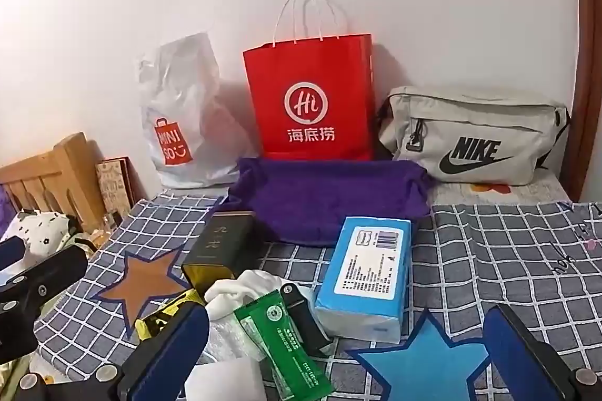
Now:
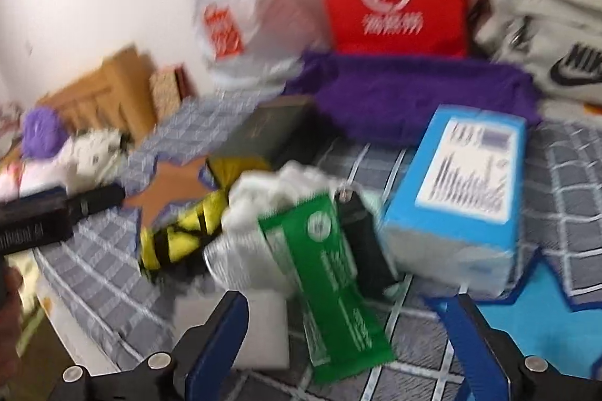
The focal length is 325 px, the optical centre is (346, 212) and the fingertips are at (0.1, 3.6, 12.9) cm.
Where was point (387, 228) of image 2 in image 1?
[317, 310]
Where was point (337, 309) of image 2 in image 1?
[293, 364]
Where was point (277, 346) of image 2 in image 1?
[257, 392]
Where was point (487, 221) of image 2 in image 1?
[381, 299]
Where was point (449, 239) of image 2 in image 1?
[357, 313]
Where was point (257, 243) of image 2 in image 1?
[234, 327]
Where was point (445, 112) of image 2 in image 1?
[352, 222]
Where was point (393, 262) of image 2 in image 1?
[324, 331]
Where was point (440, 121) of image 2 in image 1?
[348, 229]
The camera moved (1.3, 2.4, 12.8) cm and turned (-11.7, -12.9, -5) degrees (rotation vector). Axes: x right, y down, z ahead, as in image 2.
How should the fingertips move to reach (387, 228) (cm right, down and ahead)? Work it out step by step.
Same point in image 1: (317, 310)
Lens distortion: too large to triangulate
Depth: about 21.6 cm
Right of the camera = (x - centre x) * depth / focal length = (387 - 346) * 21.6 / 325 = 2.7 cm
Down from the camera = (y - centre y) * depth / focal length = (228 - 212) * 21.6 / 325 = 1.1 cm
From the fingertips = (right, down, depth) - fingertips = (2.7, 1.1, 21.6) - (0.1, 3.6, 12.9) = (2.6, -2.5, 8.7) cm
Between the fingers? no
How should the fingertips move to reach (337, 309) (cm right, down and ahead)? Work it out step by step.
Same point in image 1: (293, 364)
Lens distortion: too large to triangulate
Depth: about 20.5 cm
Right of the camera: about -0.6 cm
Down from the camera: about 6.3 cm
From the fingertips = (right, down, depth) - fingertips = (-0.6, 6.3, 20.5) - (0.1, 3.6, 12.9) = (-0.7, 2.7, 7.6) cm
Between the fingers? no
